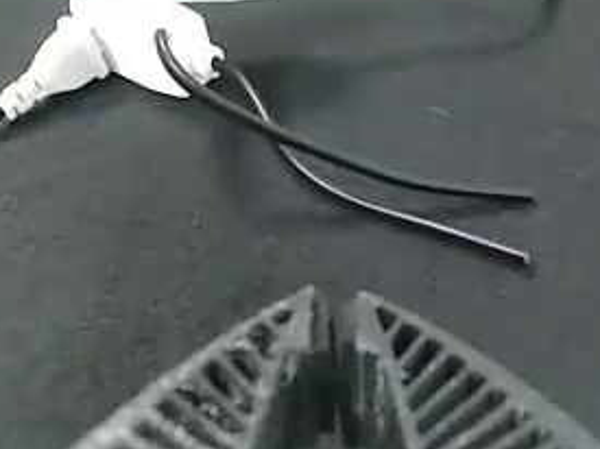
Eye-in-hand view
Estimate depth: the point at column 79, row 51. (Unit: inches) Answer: Estimated at 13 in.
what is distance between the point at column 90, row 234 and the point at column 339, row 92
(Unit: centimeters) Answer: About 9 cm, straight-line.
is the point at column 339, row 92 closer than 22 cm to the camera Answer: No.
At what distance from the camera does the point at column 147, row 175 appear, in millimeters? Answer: It's 304 mm away.
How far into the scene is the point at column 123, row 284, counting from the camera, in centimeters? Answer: 28 cm, roughly.
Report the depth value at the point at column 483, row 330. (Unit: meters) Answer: Roughly 0.25 m.
